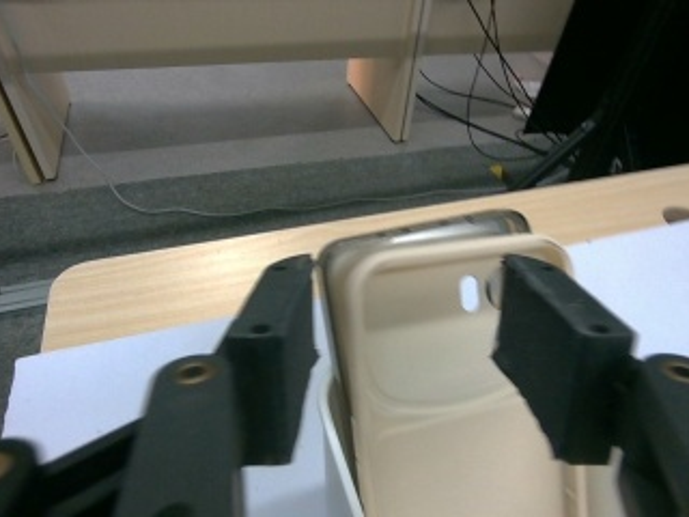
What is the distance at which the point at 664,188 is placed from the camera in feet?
1.567

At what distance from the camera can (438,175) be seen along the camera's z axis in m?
1.642

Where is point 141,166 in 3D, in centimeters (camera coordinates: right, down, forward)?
(-68.1, -30.7, 160.5)

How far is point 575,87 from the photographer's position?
1373 millimetres

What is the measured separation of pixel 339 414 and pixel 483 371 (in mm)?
53

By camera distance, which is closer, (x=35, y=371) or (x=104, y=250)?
(x=35, y=371)

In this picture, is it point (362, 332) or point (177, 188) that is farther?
point (177, 188)

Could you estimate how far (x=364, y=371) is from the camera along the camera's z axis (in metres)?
0.151

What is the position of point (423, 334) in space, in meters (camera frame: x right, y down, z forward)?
(0.027, 0.026, 0.157)

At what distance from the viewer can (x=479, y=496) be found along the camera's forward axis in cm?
16.6

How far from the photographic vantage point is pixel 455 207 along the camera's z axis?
43.5 cm

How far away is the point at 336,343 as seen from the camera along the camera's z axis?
0.493 ft

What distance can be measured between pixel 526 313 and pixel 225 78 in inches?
89.91

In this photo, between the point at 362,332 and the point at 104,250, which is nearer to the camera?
the point at 362,332

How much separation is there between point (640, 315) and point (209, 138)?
5.489 ft

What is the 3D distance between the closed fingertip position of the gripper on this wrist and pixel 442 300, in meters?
0.047

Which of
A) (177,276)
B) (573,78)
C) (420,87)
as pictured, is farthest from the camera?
(420,87)

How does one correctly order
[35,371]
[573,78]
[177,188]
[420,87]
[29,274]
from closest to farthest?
[35,371]
[29,274]
[573,78]
[177,188]
[420,87]

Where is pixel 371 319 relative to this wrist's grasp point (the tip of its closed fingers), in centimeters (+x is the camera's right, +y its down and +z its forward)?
(-0.7, 1.2, 3.9)

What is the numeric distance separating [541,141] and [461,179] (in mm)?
376

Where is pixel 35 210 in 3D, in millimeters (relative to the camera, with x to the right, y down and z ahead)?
(-915, -144, 1431)

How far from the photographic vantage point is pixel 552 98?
1.428 meters

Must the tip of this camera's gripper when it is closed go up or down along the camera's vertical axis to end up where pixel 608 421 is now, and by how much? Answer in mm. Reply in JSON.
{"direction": "down", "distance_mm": 19}

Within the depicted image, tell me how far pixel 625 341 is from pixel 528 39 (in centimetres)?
180.1

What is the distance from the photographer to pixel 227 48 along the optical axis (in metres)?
1.426

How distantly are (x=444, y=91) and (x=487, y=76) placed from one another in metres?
0.283

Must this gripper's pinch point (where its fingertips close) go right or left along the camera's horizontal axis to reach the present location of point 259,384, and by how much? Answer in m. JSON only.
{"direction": "left", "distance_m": 0.029}
